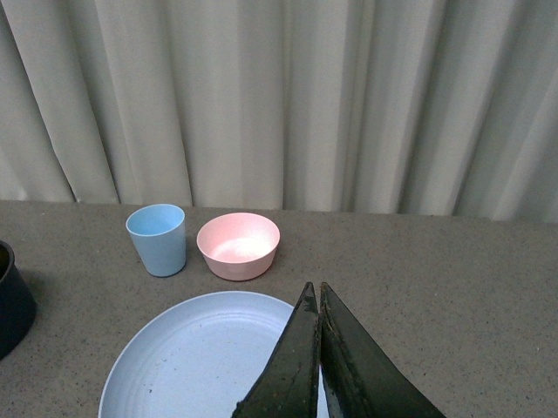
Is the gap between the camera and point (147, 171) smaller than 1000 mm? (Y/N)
Y
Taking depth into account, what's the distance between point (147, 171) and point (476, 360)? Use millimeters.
It comes to 559 mm.
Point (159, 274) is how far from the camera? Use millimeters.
Estimated at 490 mm.
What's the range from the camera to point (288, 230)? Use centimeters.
The depth is 59.6 cm.
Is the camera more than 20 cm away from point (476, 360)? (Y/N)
Y
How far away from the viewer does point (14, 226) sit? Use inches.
That's 23.5 in.
